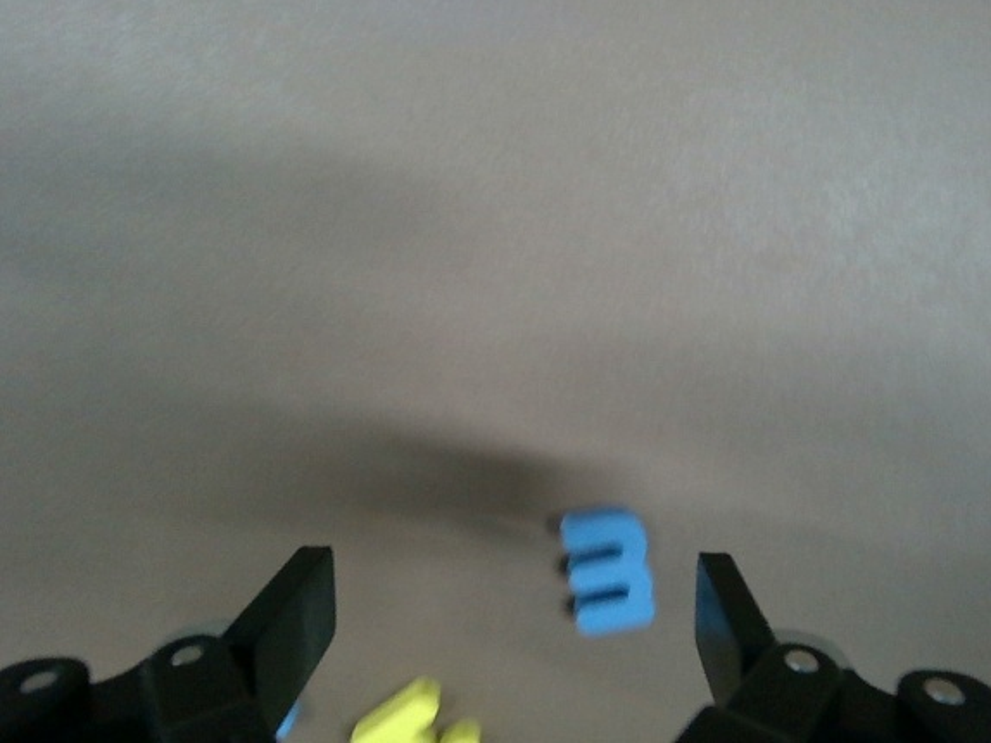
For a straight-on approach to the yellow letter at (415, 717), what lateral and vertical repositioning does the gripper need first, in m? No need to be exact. 0.03 left; 0.06 down
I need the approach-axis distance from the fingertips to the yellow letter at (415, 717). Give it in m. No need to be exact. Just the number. 0.03
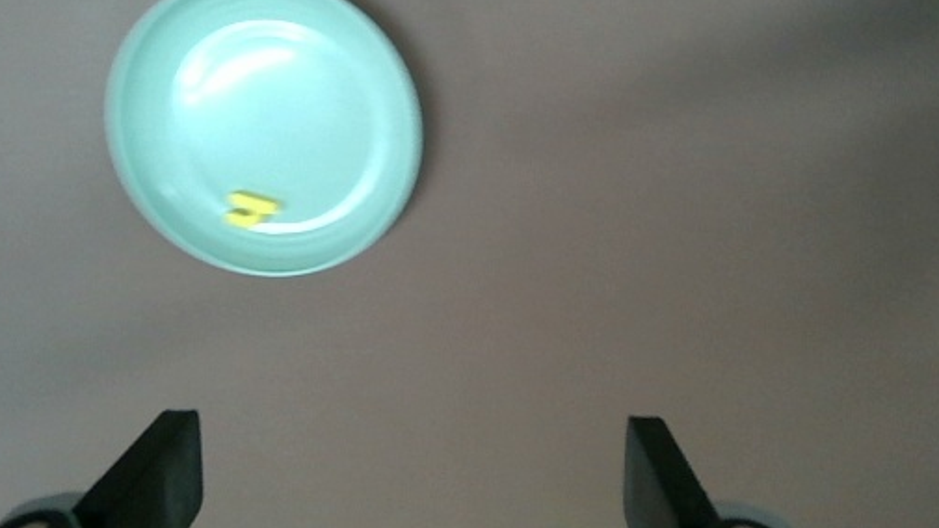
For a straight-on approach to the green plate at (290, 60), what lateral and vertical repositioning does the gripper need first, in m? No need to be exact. 0.10 left; 0.11 up
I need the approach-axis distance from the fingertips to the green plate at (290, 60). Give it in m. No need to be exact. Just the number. 0.32
